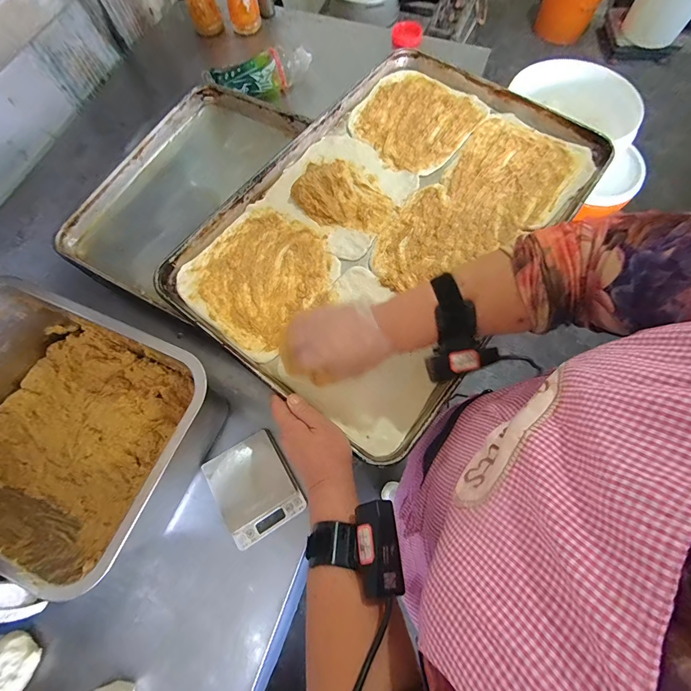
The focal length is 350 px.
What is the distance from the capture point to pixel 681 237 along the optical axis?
0.772ft

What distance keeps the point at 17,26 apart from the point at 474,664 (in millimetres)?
1112

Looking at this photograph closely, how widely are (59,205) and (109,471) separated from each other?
1.782 feet

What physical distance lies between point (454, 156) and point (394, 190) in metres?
0.12

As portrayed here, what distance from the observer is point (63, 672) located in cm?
44.5

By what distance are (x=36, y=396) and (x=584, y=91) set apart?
1.36 m

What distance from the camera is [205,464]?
0.50m

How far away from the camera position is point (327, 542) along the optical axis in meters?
0.32

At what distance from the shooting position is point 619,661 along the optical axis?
0.14 m

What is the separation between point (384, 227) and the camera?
19.92 inches

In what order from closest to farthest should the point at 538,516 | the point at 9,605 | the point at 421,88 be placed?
the point at 538,516
the point at 9,605
the point at 421,88

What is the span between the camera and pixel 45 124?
0.74 m

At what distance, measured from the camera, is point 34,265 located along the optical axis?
643mm

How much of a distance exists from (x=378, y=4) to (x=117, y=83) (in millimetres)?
974

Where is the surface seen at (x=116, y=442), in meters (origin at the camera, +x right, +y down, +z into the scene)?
(-0.310, 0.132, 0.479)

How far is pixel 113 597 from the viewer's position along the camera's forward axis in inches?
18.13

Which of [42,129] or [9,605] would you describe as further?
[42,129]

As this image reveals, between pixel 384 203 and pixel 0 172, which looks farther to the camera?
pixel 0 172

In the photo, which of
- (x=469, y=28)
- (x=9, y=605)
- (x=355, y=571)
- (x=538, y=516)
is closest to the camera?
(x=538, y=516)

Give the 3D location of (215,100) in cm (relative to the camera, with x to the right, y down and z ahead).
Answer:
(-23.9, -44.8, 64.7)

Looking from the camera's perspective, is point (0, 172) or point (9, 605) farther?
point (0, 172)

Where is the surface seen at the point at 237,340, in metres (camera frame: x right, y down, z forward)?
(-0.141, -0.006, 0.461)

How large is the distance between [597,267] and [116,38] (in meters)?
1.10
